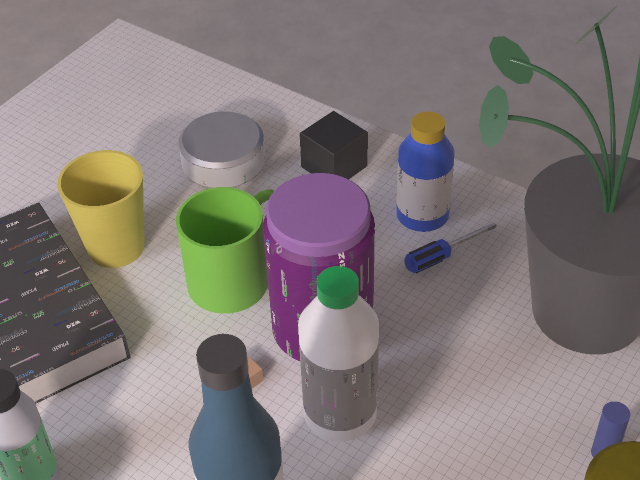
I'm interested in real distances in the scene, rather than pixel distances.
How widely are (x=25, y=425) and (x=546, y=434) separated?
404mm

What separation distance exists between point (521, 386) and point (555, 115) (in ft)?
4.375

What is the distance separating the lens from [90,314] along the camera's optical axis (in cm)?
92.9

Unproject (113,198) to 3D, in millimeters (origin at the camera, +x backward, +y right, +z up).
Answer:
(-1018, -193, 39)

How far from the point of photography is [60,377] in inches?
35.60

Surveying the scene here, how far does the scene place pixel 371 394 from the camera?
84.7cm

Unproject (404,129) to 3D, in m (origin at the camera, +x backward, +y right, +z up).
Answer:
(-2.134, 0.166, 0.217)

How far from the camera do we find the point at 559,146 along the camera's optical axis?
2.089m

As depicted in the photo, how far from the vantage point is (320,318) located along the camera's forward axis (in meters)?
0.787

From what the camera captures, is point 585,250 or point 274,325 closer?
point 585,250

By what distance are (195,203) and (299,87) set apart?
1.310m

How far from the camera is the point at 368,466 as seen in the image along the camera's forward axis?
33.70 inches

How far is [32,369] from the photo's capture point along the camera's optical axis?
890mm

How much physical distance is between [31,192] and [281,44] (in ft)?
4.343

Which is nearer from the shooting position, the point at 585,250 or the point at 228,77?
the point at 585,250

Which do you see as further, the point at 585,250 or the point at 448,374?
the point at 448,374

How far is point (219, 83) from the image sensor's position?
1192 mm
